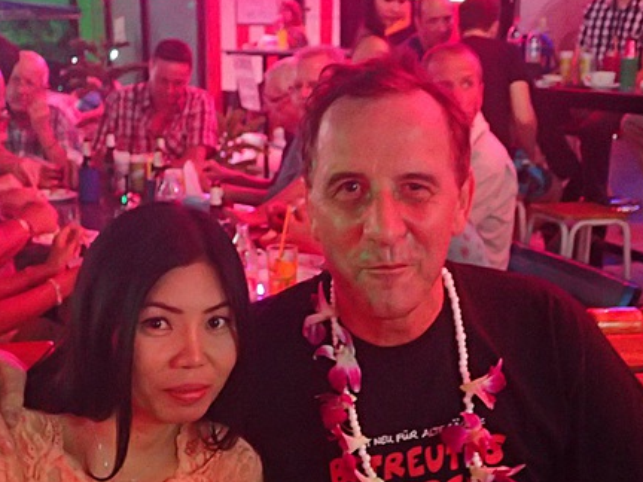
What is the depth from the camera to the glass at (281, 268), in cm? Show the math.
Edges: (282, 247), (282, 291)
Actual size parallel to the image plane ~ 10.1 cm
Size in pixels = 291 - 247 = 44 px
Focal length ~ 960 px
Distance = focal length * actual size / size in pixels = 960 * 10.1 / 44 = 220.4 cm
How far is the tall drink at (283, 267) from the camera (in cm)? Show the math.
Edges: (282, 245), (282, 291)
Actual size parallel to the image plane ~ 10.5 cm
Size in pixels = 291 - 245 = 46 px
Distance = focal length * actual size / size in pixels = 960 * 10.5 / 46 = 219.1 cm
